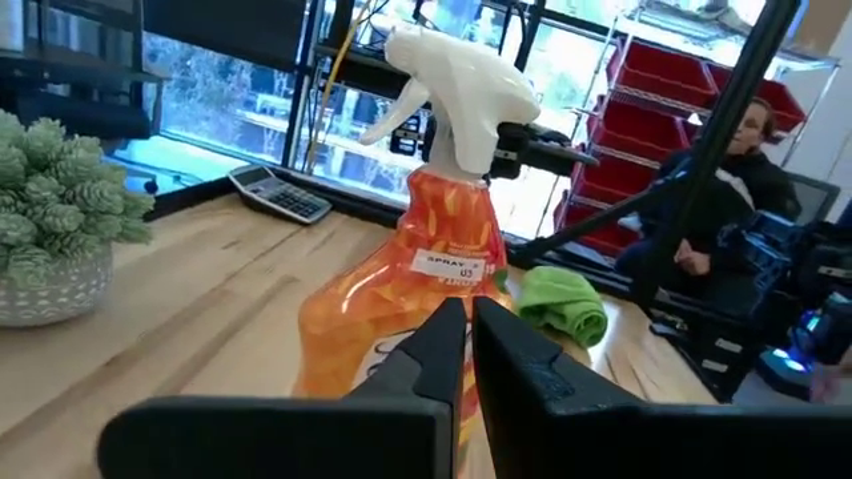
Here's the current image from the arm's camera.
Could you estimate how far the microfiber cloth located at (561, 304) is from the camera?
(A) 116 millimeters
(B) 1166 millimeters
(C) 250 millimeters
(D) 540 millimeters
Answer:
(D) 540 millimeters
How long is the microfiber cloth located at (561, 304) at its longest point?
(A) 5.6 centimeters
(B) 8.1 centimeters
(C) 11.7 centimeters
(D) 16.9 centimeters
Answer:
(C) 11.7 centimeters
